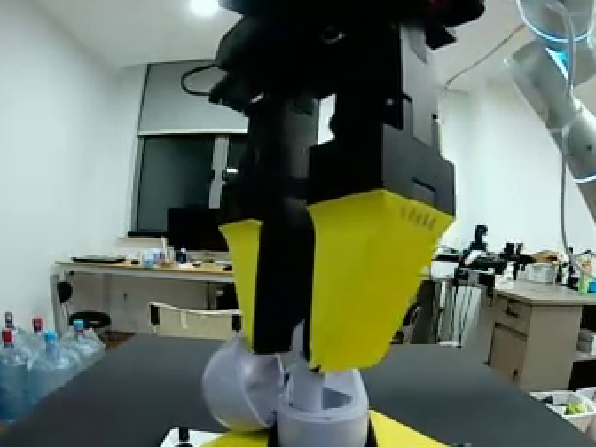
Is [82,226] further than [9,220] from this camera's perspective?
Yes

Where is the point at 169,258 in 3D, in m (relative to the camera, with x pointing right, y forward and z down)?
(-0.859, 2.386, 0.214)

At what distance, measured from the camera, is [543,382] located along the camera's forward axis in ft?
4.836

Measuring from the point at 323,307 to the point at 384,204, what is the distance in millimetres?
24

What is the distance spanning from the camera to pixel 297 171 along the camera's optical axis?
0.107 metres

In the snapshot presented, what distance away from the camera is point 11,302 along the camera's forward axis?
178.5cm

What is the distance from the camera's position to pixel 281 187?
102mm

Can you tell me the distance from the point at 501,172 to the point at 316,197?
317.1 cm

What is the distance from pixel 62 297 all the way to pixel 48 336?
2.214 ft

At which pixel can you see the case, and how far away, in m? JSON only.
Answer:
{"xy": [320, 435], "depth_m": 0.075}

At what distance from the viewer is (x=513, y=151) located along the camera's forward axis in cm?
274.9

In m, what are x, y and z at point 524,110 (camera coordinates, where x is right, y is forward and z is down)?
(1.953, 2.763, -1.064)

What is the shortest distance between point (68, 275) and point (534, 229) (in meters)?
3.783

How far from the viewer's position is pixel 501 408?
39.8 centimetres

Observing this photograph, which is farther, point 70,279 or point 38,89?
point 70,279

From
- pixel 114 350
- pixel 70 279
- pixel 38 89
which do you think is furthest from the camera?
pixel 70 279

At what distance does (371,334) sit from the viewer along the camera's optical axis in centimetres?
7.4

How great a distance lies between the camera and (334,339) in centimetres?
7.1
